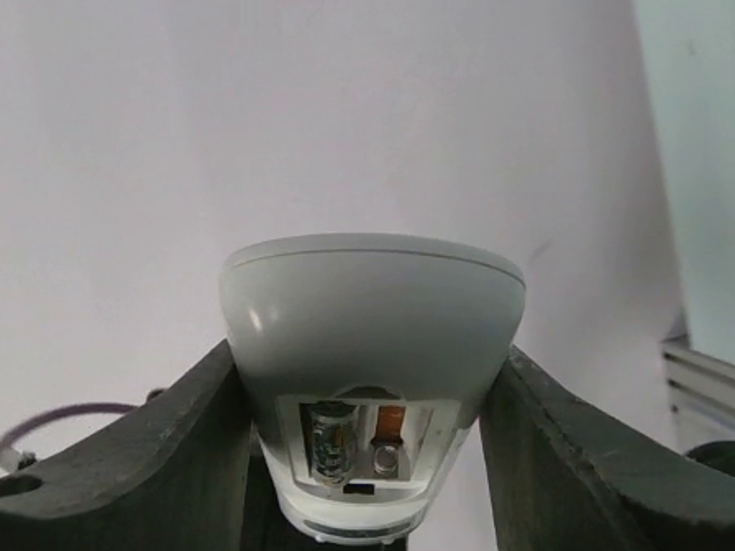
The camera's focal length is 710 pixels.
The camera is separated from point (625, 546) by 6.3 centimeters.
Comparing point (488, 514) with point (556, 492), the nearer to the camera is point (556, 492).
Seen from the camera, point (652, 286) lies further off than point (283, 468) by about 60.1 centimeters.
